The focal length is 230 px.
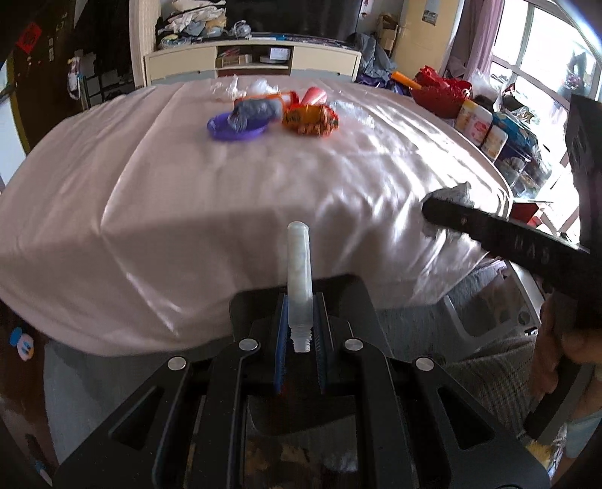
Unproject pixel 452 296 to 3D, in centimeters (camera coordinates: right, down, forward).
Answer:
(45.9, 16.6, 58.7)

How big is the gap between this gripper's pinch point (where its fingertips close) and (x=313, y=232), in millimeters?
95

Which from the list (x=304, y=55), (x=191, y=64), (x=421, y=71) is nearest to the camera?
(x=421, y=71)

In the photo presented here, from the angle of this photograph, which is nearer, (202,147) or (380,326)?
(202,147)

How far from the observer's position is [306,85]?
17.68 inches

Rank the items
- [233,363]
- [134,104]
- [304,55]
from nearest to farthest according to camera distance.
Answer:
[233,363], [134,104], [304,55]

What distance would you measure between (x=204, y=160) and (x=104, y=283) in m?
0.169

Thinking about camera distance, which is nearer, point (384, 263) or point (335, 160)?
point (335, 160)

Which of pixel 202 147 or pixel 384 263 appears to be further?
pixel 384 263

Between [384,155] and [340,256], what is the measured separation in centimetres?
13.7

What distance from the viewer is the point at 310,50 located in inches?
44.52

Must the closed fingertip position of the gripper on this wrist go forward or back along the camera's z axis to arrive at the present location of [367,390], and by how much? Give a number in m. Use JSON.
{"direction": "back", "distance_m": 0.076}

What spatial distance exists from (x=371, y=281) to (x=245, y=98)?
1.070ft

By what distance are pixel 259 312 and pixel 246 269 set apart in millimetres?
70

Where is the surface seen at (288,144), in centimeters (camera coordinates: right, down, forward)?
(-1.5, -10.9, 24.4)

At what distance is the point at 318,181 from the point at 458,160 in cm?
28.6

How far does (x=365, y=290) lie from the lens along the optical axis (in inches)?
12.44

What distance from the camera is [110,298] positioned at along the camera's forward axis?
193mm

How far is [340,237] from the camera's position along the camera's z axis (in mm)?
231

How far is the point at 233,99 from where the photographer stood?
1.058 feet

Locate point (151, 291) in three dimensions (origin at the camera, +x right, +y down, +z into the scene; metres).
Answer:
(-0.165, 0.054, 0.211)

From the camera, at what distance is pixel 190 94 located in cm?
35.0

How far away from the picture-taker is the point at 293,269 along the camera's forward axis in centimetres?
13.2

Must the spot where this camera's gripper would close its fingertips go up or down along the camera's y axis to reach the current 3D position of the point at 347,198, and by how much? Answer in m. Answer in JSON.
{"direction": "up", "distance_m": 0.073}

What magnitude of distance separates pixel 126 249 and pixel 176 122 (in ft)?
0.672

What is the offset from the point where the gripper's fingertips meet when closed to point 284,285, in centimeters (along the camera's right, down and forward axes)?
(-2.3, 2.2, 16.8)

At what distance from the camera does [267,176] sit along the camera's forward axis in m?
0.202
